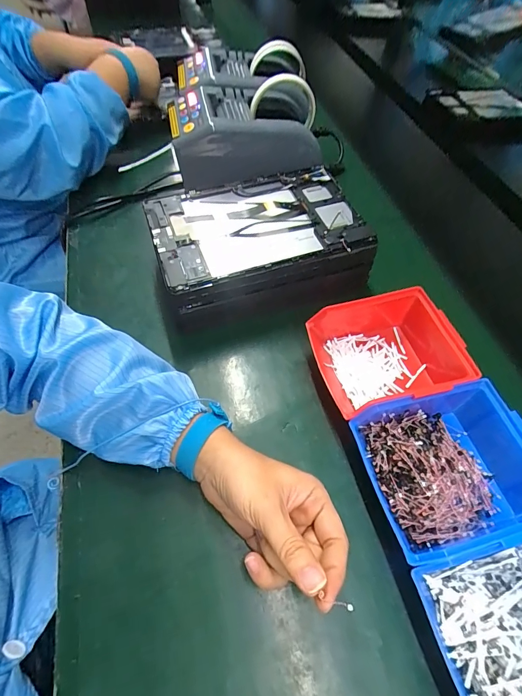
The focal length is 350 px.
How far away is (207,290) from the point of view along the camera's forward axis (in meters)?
0.369

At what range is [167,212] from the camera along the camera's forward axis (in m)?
0.417

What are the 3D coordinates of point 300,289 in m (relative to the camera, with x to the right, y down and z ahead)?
(0.047, -0.069, 0.416)

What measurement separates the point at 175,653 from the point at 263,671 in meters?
0.068

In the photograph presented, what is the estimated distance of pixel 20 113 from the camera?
460mm

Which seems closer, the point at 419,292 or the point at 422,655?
the point at 422,655

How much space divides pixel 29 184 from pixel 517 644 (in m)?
0.726

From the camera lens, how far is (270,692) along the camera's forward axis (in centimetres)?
25.8

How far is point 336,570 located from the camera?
235 millimetres

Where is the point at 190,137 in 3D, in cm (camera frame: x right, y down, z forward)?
(-8.6, -25.7, 43.2)

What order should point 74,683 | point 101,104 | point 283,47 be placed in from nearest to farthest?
point 74,683, point 283,47, point 101,104

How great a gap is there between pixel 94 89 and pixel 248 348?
0.477 metres

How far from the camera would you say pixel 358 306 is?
37.9 centimetres

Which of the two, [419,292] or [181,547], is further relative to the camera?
[419,292]

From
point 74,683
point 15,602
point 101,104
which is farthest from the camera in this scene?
point 101,104

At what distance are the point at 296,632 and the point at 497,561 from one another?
0.166 m

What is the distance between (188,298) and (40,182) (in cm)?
36.4

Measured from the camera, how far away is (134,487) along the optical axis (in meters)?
0.331

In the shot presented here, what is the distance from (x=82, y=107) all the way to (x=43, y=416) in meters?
0.473

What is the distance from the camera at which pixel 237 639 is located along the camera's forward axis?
0.900 feet

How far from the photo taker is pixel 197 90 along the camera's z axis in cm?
46.0

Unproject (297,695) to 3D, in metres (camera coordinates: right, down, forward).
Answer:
(0.026, 0.253, 0.257)
